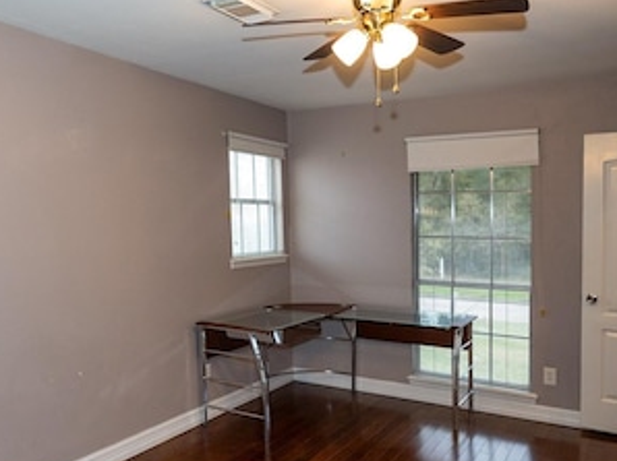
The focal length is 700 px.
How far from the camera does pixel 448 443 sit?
177 inches

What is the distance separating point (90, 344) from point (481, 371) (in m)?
3.04

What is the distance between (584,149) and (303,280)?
2.19 metres

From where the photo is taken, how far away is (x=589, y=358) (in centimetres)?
481

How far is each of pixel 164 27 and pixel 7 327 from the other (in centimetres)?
161

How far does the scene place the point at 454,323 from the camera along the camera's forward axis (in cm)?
490

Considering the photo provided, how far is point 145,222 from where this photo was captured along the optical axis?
418cm

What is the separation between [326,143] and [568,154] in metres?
1.71

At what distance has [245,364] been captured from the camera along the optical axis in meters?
5.22

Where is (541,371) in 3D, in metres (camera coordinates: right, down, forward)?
(1.55, 0.99, 5.13)

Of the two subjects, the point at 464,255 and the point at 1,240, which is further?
the point at 464,255

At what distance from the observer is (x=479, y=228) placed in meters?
5.40

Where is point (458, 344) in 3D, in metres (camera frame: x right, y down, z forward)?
(0.96, 0.76, 4.84)

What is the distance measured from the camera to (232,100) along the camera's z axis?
203 inches

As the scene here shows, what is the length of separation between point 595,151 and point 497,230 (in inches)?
32.0

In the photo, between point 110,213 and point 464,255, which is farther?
point 464,255

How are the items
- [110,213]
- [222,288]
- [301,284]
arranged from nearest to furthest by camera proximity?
[110,213], [222,288], [301,284]

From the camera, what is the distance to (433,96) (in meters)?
5.42

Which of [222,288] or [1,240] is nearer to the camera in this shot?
[1,240]

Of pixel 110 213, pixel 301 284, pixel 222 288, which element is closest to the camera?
pixel 110 213

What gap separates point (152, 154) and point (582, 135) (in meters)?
2.75

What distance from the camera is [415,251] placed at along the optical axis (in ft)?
18.3

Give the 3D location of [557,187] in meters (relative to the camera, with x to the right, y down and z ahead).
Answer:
(1.58, -0.25, 5.10)
